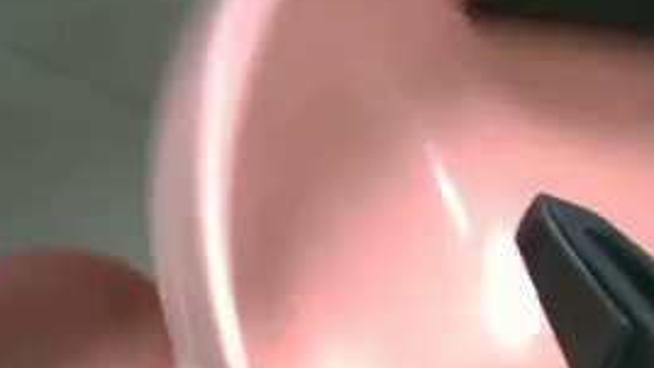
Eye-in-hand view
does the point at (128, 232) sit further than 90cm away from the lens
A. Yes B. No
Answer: B
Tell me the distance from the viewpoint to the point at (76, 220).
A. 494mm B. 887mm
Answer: A
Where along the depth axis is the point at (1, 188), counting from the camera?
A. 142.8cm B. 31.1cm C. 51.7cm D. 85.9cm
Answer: C
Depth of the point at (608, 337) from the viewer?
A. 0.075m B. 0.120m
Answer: B
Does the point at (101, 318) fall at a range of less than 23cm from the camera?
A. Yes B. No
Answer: B
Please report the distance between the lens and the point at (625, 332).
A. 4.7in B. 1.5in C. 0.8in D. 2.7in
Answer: A
